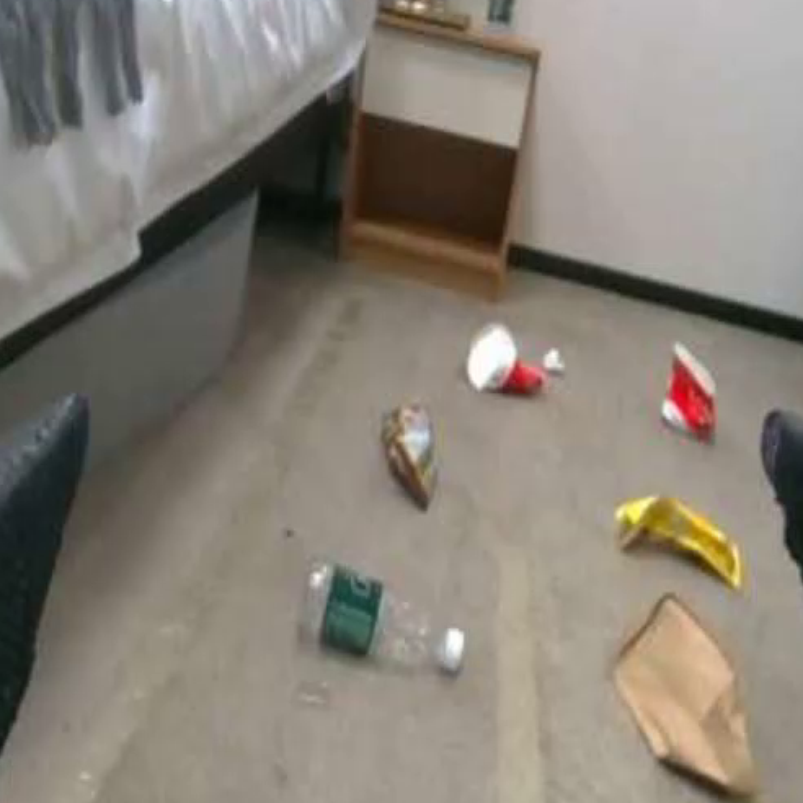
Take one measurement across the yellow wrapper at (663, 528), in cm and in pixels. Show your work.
Actual size ≈ 17.2 cm
Edge pixels: (616, 511), (740, 556)
Size in the image = √((740 - 616)² + (556 - 511)²) = 132 px
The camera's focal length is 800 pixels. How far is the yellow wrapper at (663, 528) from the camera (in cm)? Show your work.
Depth = focal length × actual size / size in the image = 800 × 17.2 / 132 = 104.2 cm
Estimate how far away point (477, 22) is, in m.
1.895
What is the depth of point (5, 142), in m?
0.562
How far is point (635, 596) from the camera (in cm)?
97.1
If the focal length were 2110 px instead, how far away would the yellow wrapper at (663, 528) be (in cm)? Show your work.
Depth = focal length × actual size / size in the image = 2110 × 17.2 / 132 = 274.9 cm
